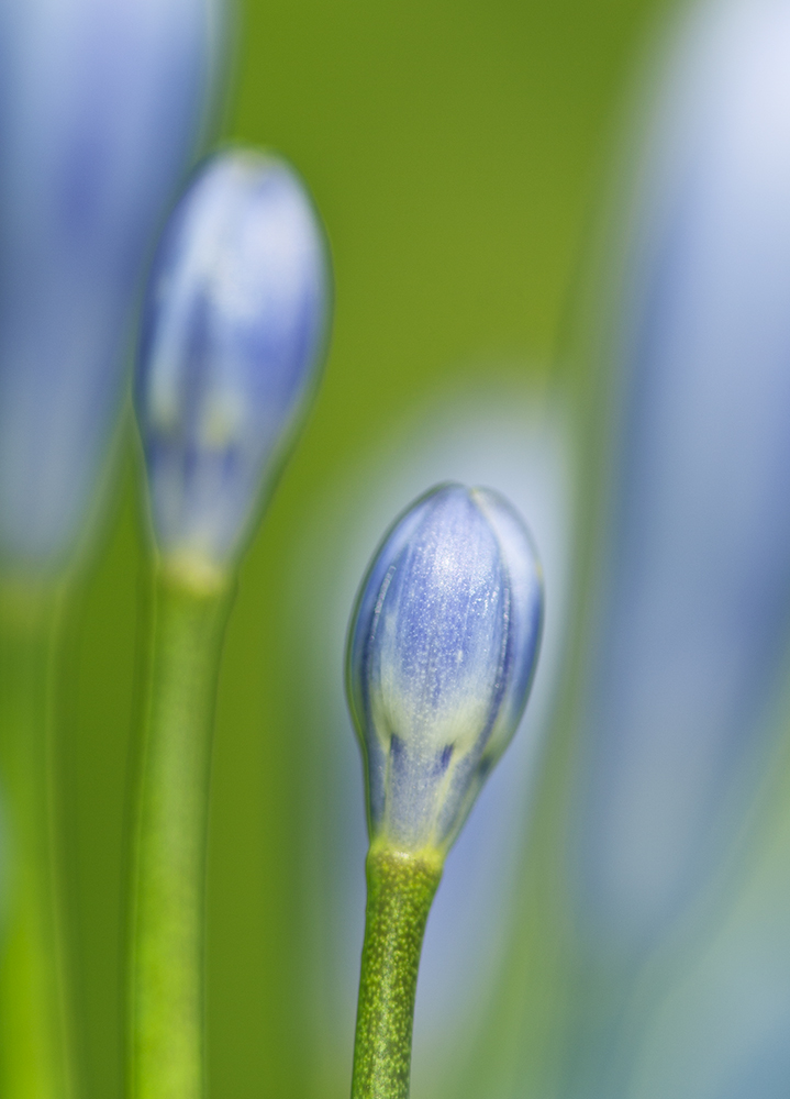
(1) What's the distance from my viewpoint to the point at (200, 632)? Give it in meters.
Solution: 0.099
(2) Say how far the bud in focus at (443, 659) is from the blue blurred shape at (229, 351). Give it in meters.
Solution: 0.017
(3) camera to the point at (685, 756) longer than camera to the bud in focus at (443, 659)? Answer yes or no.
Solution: yes
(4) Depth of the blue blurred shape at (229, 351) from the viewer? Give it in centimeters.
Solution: 9.9
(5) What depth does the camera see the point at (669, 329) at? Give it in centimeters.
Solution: 11.1
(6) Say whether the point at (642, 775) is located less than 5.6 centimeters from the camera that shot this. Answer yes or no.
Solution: no
